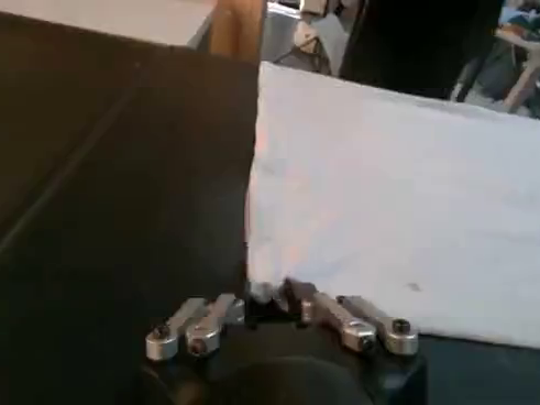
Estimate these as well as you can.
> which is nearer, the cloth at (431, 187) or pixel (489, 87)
The cloth at (431, 187).
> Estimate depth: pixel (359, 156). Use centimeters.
41 cm.
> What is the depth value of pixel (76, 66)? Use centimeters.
46 cm.
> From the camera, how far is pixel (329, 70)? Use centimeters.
335 cm.
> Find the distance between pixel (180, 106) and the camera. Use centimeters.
43 cm.
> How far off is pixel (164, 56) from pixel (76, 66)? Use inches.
5 in.
